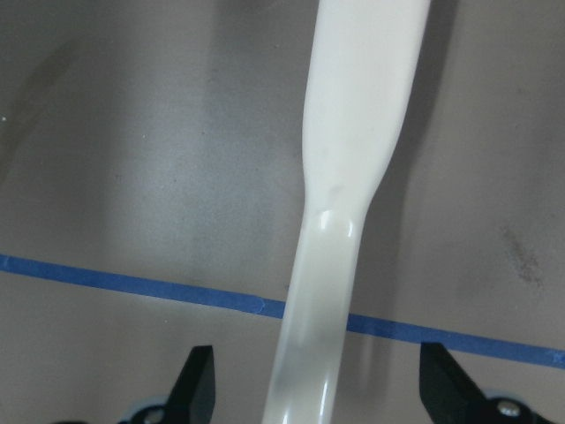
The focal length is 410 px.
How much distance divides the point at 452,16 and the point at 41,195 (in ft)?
0.748

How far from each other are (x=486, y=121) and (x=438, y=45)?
4.2cm

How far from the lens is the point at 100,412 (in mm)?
243

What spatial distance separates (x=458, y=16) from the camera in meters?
0.187

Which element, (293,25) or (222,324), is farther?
(222,324)

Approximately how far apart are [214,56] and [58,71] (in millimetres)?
83

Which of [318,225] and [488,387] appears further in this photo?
[488,387]

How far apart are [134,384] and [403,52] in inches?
8.77

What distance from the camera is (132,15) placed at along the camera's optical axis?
0.203m

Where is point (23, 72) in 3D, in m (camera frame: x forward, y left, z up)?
(0.214, 0.137, 0.073)

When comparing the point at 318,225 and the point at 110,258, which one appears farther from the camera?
the point at 110,258

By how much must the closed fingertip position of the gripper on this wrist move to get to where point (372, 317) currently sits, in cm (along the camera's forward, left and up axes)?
(5.5, -3.5, 0.2)

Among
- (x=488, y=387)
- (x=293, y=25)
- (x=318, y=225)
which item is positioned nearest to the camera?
(x=318, y=225)

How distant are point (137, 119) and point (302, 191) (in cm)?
9.3

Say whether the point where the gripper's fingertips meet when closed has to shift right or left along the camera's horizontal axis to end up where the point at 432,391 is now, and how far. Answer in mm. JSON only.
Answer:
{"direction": "right", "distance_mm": 37}

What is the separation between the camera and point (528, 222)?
199 mm

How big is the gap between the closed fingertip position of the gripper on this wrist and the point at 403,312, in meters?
0.073

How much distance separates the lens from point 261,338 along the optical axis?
22.4 cm

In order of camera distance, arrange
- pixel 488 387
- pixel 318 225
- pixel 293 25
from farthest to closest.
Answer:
pixel 488 387
pixel 293 25
pixel 318 225

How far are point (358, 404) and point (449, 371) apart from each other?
11.4cm

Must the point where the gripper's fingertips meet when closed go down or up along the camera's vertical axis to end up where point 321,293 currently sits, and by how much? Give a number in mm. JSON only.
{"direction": "up", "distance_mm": 29}

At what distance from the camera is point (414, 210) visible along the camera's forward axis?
20.4 centimetres

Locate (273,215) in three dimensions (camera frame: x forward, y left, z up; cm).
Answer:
(21.2, 0.6, -0.1)

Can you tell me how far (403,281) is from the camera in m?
0.211

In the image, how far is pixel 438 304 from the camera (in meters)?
0.211

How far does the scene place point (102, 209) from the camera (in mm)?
222

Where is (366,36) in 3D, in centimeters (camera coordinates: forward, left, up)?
(14.2, -2.8, 6.1)
